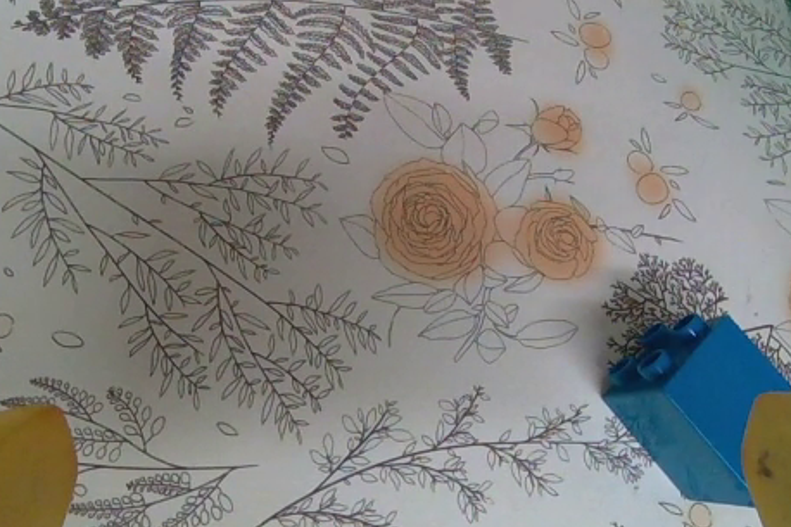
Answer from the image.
1. To get to the floral cloth at [268, 31], must the blue lego at [695, 403] move right or left in the picture?
Left
2. The floral cloth at [268, 31] stays where it is. Does the blue lego at [695, 403] need to move up or down in the image to get there?
Up
